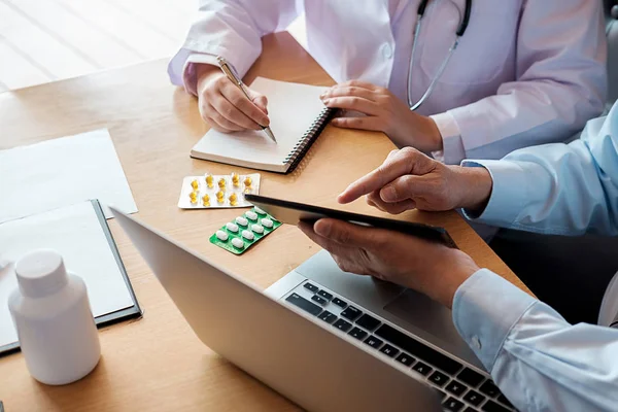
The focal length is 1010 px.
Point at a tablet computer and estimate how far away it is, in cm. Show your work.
Location: (320, 212)
Endpoints: (244, 196), (456, 245)
Size in pixels = sqrt((456 - 244)^2 + (245 - 196)^2) = 218 px
Physical size: about 20.5 cm
Depth = focal length * physical size / size in pixels = 1010 * 20.5 / 218 = 95.0 cm
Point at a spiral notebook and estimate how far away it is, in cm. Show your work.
Location: (284, 125)
Endpoints: (193, 157), (321, 103)
Size in pixels = sqrt((321 - 193)^2 + (157 - 103)^2) = 139 px
Physical size: about 16.3 cm
Depth = focal length * physical size / size in pixels = 1010 * 16.3 / 139 = 118.4 cm
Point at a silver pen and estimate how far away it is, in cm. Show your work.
Location: (241, 87)
Endpoints: (218, 56), (276, 141)
Size in pixels = sqrt((276 - 218)^2 + (141 - 56)^2) = 103 px
Physical size: about 12.6 cm
Depth = focal length * physical size / size in pixels = 1010 * 12.6 / 103 = 123.6 cm
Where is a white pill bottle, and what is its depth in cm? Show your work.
Location: (54, 319)
Endpoints: (35, 251), (70, 382)
Size in pixels = sqrt((70 - 35)^2 + (382 - 251)^2) = 136 px
Physical size: about 11.7 cm
Depth = focal length * physical size / size in pixels = 1010 * 11.7 / 136 = 86.9 cm
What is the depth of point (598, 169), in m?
1.144
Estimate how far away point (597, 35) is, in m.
1.238
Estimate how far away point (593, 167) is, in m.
1.143
